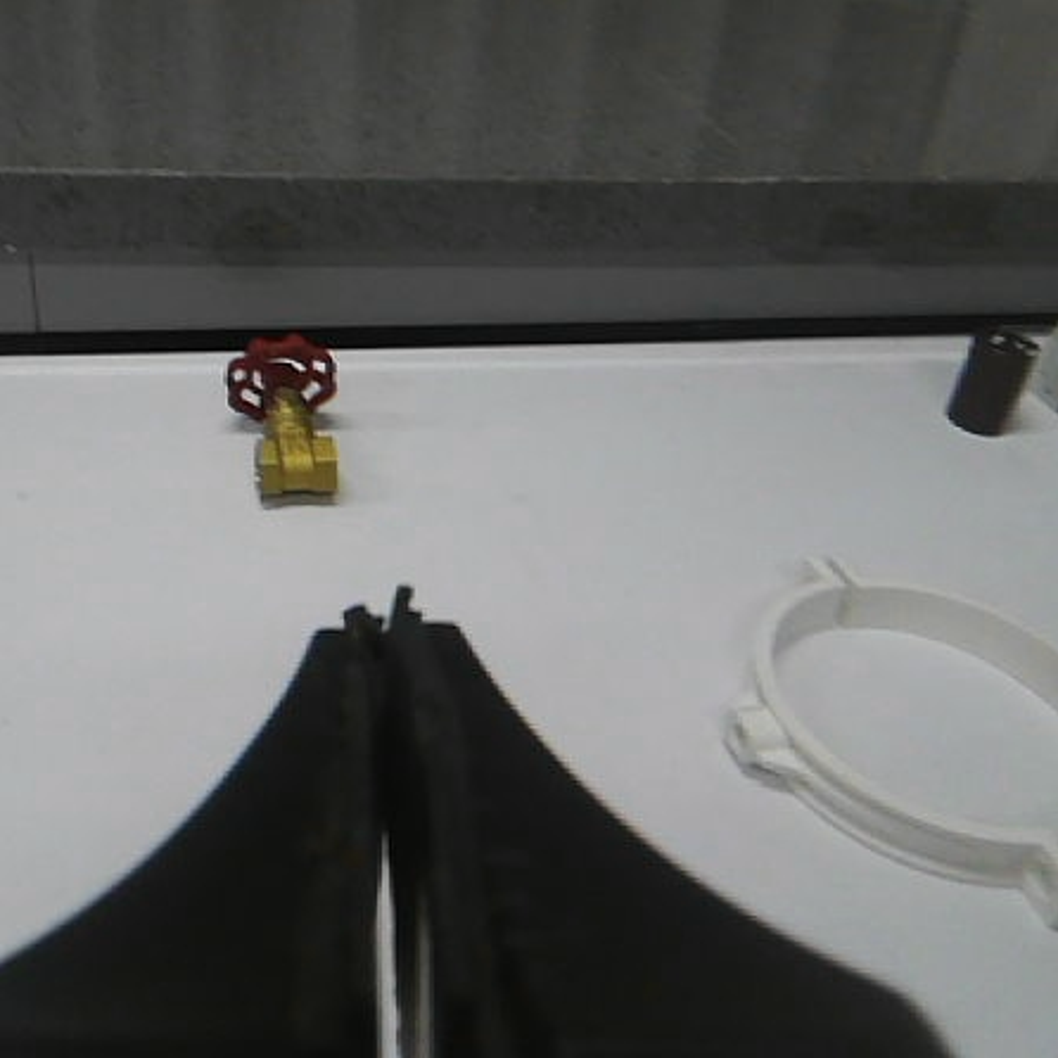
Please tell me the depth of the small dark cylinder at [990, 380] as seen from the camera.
About 57.1 centimetres
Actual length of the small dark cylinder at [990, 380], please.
About 5.1 centimetres
